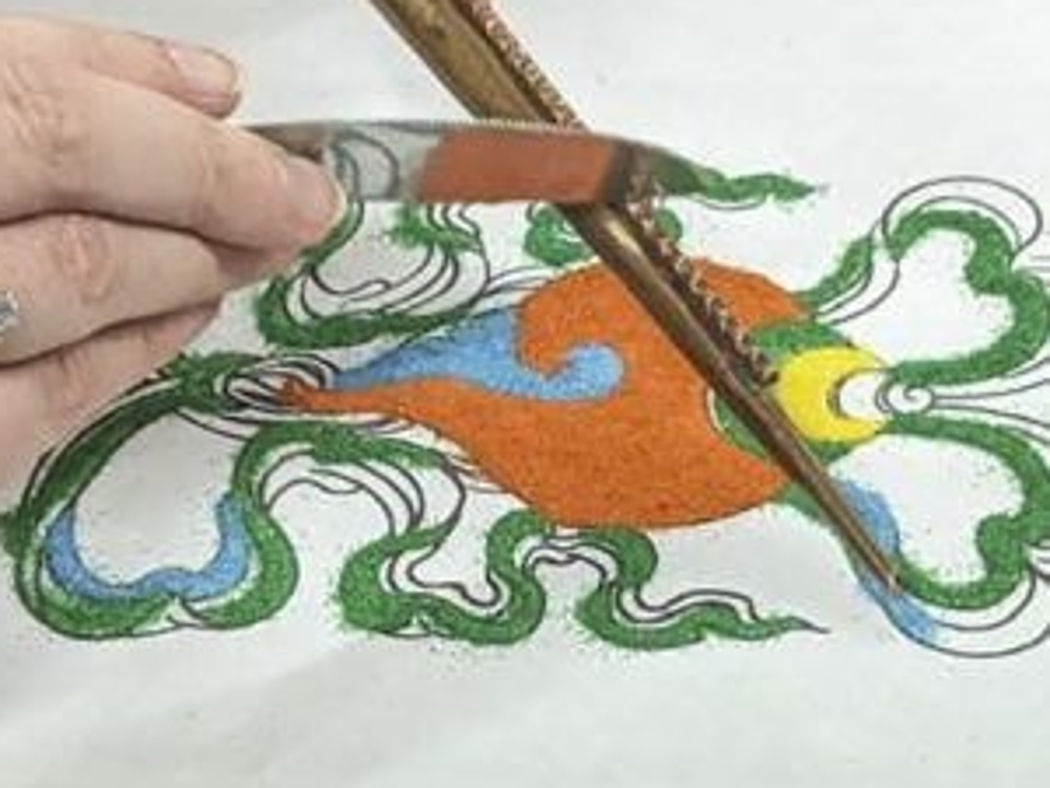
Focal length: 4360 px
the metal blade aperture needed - 1.1 cm.
